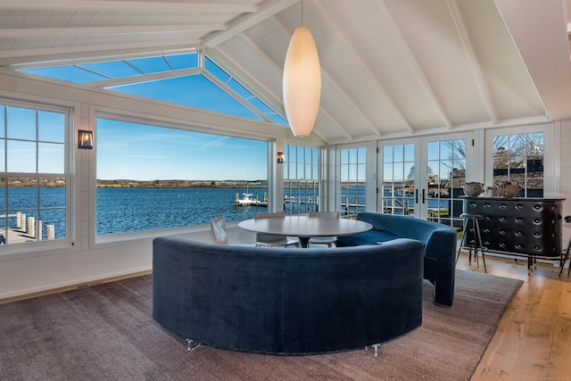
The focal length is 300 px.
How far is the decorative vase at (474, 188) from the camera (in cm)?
467.2
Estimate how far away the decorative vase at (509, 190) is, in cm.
435.9
